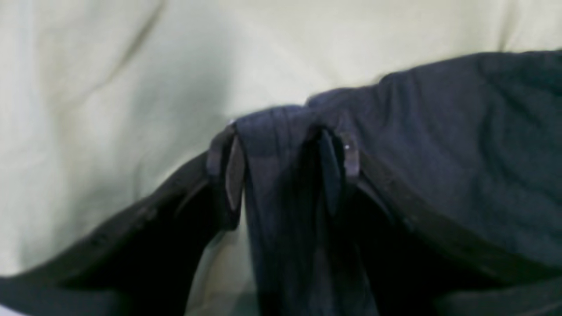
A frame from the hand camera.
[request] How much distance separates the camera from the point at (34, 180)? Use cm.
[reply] 11.3 cm
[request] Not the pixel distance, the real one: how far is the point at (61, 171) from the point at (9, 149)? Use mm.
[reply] 27 mm
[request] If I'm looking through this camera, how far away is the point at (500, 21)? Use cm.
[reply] 13.4 cm
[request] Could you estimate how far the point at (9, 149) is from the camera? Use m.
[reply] 0.112 m
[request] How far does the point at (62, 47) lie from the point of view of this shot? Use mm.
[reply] 115 mm
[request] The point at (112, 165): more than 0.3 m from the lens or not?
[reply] nope
